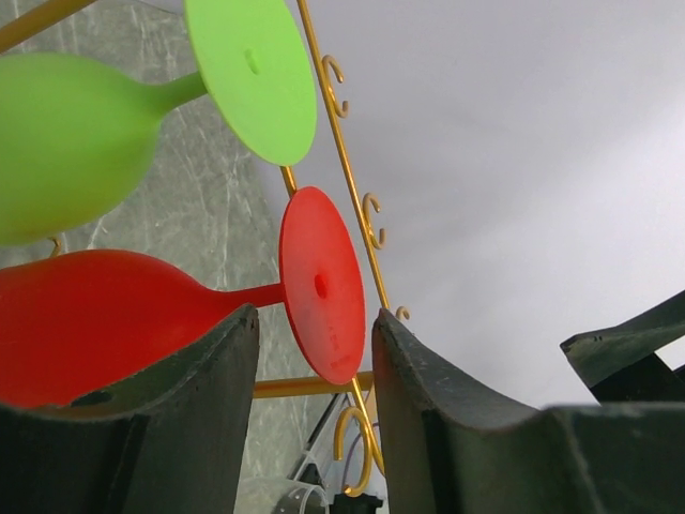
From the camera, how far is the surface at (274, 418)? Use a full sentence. Along the camera's viewing axis, the surface at (274, 418) is 0.716 m out.
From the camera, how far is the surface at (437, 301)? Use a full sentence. Along the camera's viewing axis, the surface at (437, 301) is 0.818 m out.
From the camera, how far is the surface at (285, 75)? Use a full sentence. Along the camera's viewing axis, the surface at (285, 75) is 0.179 m out.
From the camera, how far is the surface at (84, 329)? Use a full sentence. Along the camera's viewing axis, the surface at (84, 329) is 0.189 m out.
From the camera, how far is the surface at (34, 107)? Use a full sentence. Along the camera's viewing axis, the surface at (34, 107) is 0.175 m out.
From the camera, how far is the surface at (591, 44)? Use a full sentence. Along the camera's viewing axis, the surface at (591, 44) is 0.626 m out.
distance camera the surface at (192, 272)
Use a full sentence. From the look of it, the surface at (192, 272) is 0.605 m from the camera.
